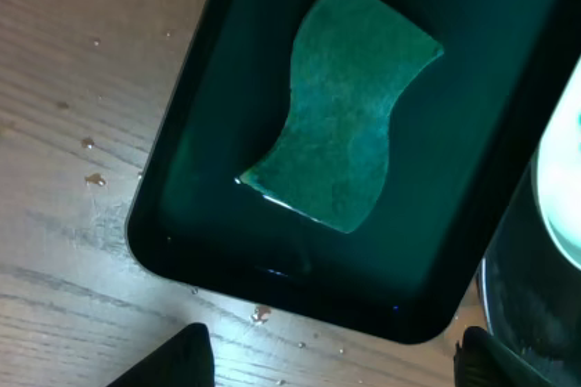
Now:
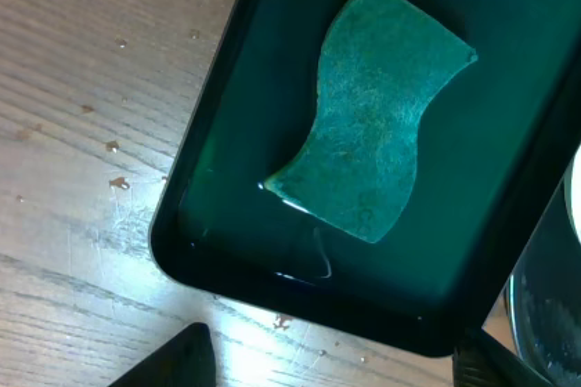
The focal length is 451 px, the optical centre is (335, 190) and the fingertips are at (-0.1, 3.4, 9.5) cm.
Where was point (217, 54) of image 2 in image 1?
[190, 50]
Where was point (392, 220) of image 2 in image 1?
[366, 210]
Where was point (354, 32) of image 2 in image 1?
[325, 28]
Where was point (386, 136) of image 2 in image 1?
[358, 128]
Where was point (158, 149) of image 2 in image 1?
[133, 145]
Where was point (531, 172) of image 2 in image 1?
[499, 162]
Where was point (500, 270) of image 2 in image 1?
[470, 257]
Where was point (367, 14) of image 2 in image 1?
[337, 11]
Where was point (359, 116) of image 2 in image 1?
[331, 109]
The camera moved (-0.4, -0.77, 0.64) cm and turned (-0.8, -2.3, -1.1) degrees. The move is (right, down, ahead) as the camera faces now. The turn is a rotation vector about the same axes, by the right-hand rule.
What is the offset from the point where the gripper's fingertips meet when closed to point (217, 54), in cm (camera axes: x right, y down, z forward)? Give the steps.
In image 1: (190, 50)
Lens distortion: small
Without the rotation = (190, 50) rotated by (0.8, 2.3, 1.1) degrees = (212, 42)
Shift in y = 42 - 54 = -12 px
Pixels from centre = 42 - 190 = -148 px
Depth = (focal length * move down - pixels from centre * move ahead) / shift = (451 * (-0.77) - (-148) * 0.64) / (-12) = (-347.27 - (-94.72)) / (-12) = -252.55 / (-12) = 21.0 cm
Right of the camera = (x - centre x) * depth / focal length = (217 - 335) * 21.0 / 451 = -5.5 cm
Down from the camera = (y - centre y) * depth / focal length = (54 - 190) * 21.0 / 451 = -6.3 cm
From the fingertips = (right, down, depth) - fingertips = (-5.5, -6.3, 21.0) - (-0.1, 3.4, 9.5) = (-5.4, -9.7, 11.5) cm
Between the fingers? no
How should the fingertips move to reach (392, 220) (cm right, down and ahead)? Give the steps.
In image 1: (366, 210)
Lens distortion: small
Without the rotation = (366, 210) rotated by (0.8, 2.3, 1.1) degrees = (384, 205)
Shift in y = 205 - 220 = -15 px
Pixels from centre = 205 - 190 = 15 px
Depth = (focal length * move down - pixels from centre * move ahead) / shift = (451 * (-0.77) - 15 * 0.64) / (-15) = (-347.27 - 9.6) / (-15) = -356.87 / (-15) = 23.8 cm
Right of the camera = (x - centre x) * depth / focal length = (392 - 335) * 23.8 / 451 = 3.0 cm
Down from the camera = (y - centre y) * depth / focal length = (220 - 190) * 23.8 / 451 = 1.6 cm
From the fingertips = (right, down, depth) - fingertips = (3.0, 1.6, 23.8) - (-0.1, 3.4, 9.5) = (3.1, -1.8, 14.3) cm
Between the fingers? no
